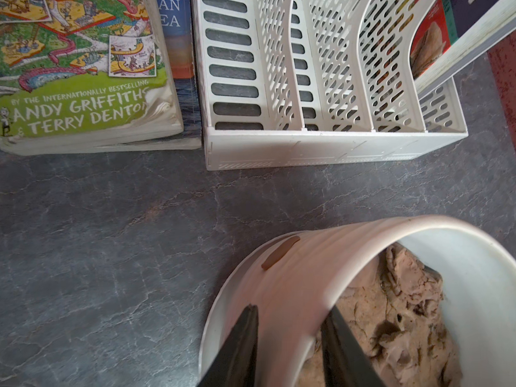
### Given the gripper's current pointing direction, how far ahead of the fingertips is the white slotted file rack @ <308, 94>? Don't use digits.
twenty-eight centimetres

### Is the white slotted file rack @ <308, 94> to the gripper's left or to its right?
right

